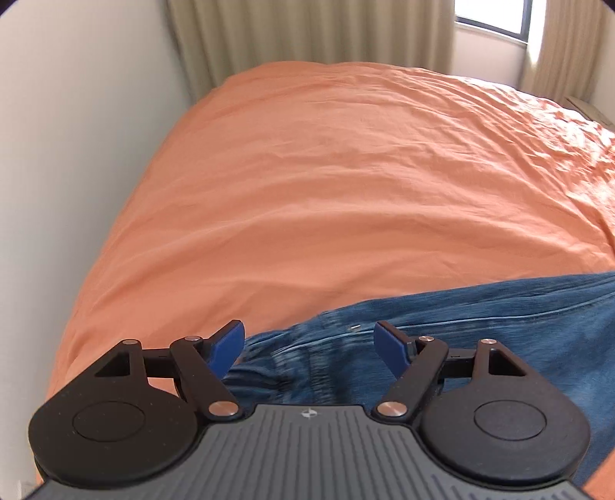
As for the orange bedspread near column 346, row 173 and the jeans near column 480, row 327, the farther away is the orange bedspread.
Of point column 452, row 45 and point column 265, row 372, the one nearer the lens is point column 265, row 372.
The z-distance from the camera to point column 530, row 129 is 18.9 in.
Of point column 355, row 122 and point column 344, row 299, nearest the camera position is point column 344, row 299.
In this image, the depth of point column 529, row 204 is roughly 13.4 in.
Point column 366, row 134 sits 17.3 in from the camera.
